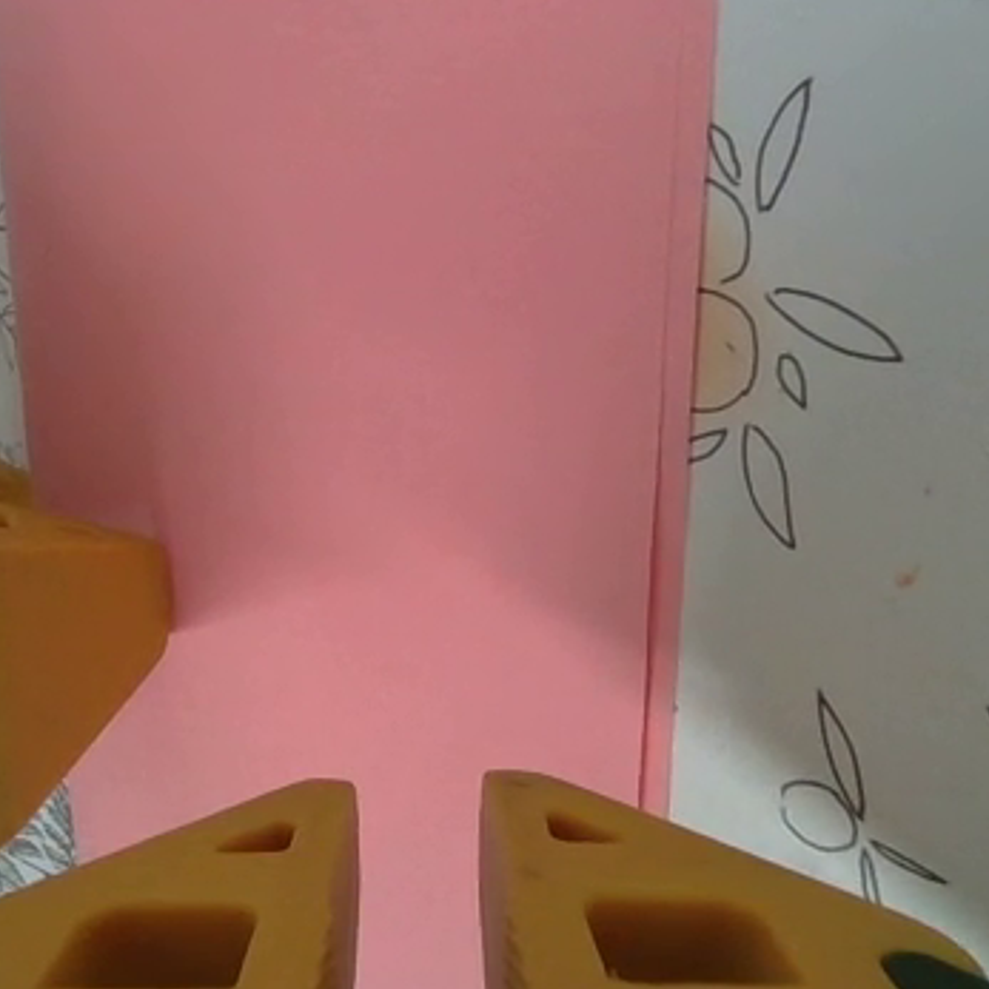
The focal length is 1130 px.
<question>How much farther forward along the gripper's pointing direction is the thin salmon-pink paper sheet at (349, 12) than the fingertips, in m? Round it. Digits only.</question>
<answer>0.05</answer>
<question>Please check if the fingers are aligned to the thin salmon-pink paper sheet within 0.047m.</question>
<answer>nope</answer>
